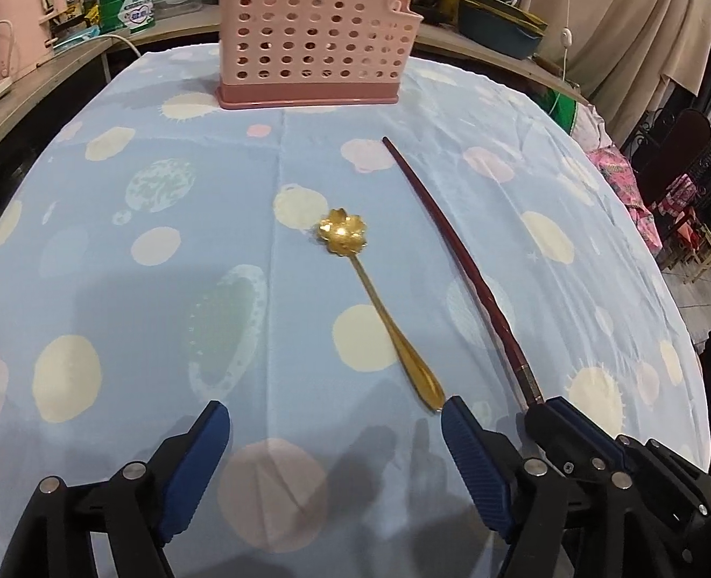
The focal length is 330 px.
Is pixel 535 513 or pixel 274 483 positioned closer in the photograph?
pixel 535 513

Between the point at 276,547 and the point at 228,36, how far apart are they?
335mm

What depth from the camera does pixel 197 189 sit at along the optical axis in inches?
7.44

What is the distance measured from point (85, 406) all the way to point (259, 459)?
0.289 feet

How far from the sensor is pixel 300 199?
19.8 centimetres

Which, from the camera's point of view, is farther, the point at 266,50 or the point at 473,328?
the point at 266,50

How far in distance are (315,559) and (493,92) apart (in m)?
0.585

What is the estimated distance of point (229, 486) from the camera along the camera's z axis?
0.355 feet

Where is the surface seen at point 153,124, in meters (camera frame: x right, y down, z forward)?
(-0.171, -0.148, 0.223)

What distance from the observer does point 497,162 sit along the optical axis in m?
0.274

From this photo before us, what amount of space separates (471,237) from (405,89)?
0.239 meters

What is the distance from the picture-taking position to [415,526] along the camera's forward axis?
4.41 inches

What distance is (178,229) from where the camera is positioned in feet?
0.558

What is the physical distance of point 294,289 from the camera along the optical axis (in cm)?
16.3

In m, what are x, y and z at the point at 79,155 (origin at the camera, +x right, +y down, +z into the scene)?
(-0.232, -0.121, 0.192)

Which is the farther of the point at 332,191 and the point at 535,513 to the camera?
the point at 332,191

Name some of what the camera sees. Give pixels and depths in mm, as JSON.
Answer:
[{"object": "holder", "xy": [310, 43], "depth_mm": 228}, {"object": "chopstick", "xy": [467, 269], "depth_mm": 190}, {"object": "gold spoon", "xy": [380, 307], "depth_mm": 168}]

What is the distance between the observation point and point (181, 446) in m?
0.077
